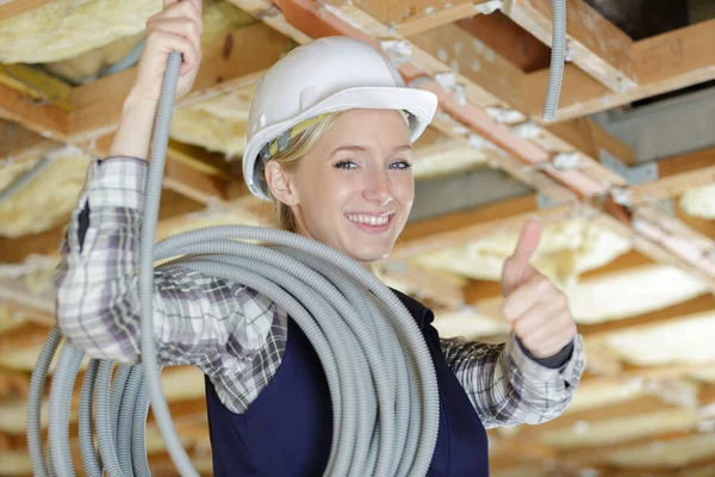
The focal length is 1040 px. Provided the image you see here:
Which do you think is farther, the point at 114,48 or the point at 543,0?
the point at 114,48

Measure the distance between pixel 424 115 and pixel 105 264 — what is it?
0.88 m

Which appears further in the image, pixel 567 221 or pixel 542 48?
pixel 567 221

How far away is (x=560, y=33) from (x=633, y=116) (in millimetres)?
2039

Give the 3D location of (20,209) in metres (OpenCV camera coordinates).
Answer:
(-1.29, -0.11, 4.00)

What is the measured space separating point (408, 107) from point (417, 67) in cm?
91

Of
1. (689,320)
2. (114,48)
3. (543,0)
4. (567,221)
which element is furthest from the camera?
(689,320)

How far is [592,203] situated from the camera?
146 inches

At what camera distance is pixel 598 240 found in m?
4.20

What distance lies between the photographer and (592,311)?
16.1 feet

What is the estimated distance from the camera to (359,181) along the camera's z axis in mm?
1837

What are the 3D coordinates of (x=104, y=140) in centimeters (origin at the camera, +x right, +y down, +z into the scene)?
(-82, -32, 337)

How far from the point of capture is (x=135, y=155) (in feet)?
4.73

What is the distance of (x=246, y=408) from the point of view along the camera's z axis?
5.25ft

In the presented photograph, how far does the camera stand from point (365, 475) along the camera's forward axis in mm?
1561

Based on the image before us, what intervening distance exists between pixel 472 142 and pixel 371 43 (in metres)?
0.71

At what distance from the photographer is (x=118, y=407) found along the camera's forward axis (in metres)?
1.84

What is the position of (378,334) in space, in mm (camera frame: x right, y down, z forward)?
(34, 155, 1688)

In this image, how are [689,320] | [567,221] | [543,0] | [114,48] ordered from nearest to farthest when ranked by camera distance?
[543,0] → [114,48] → [567,221] → [689,320]

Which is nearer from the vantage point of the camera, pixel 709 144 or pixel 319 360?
pixel 319 360

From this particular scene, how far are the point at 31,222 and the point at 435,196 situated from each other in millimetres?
1590

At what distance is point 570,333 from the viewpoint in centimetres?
159

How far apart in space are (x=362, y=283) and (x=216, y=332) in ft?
0.83
